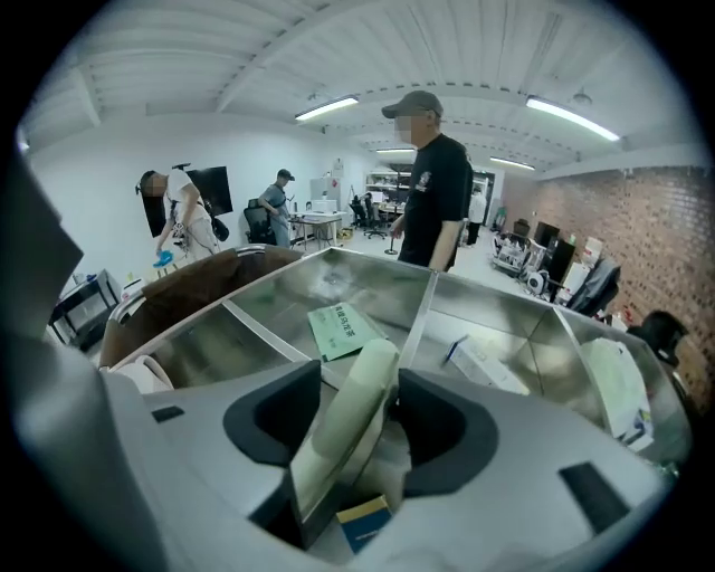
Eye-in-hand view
Question: What's the 3D distance the white box near (482, 364) to the surface at (449, 194) (cm)? Just the number.
Answer: 69.3

Question: Distance of the surface at (480, 201) from the lens (cm)? Just the number.
Answer: 314.1

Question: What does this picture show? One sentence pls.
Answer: A gripper's view of a divided metal bin with packaged items in it, in a bright workshop with people and equipment in the background.

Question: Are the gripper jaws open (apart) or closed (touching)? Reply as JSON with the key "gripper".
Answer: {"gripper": "open"}

Question: What depth does the camera see the pale green flat pack near (350, 416) at (cm)? Just the number.
Answer: 8.6

Question: From the camera's point of view, which is nearer: the surface at (253, 153) or the white box near (482, 364)?
Answer: white box near (482, 364)

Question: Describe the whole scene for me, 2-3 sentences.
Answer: A fisheye view looks past two dark gripper jaws, with a pale green item between them, onto a metal bin split into compartments holding a few packets and boxes. Behind it is a workshop-like room with a white wall, a brick wall and strip lights on the ceiling. Several people are in the room, including one in a black T-shirt and cap standing just behind the bin.

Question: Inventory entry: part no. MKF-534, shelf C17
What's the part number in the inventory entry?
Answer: The part number is MKF-534.

